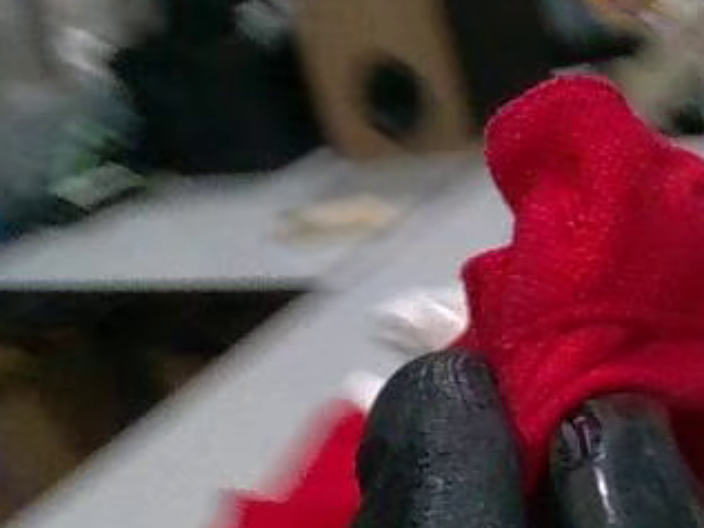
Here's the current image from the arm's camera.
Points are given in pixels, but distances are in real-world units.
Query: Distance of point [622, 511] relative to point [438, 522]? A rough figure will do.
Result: The real-world distance between point [438, 522] and point [622, 511] is approximately 14 mm.
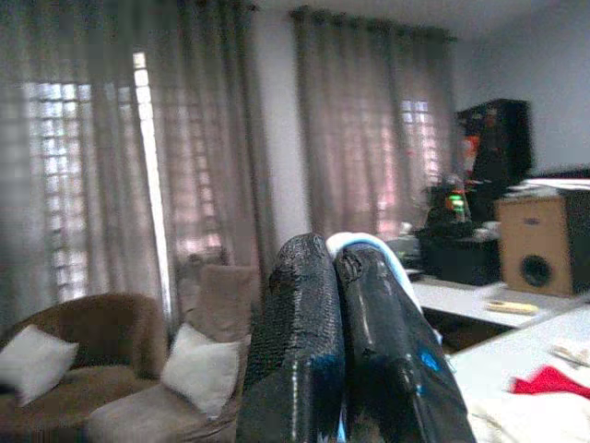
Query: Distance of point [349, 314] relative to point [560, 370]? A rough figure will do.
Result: The real-world distance between point [560, 370] and point [349, 314] is approximately 938 mm.
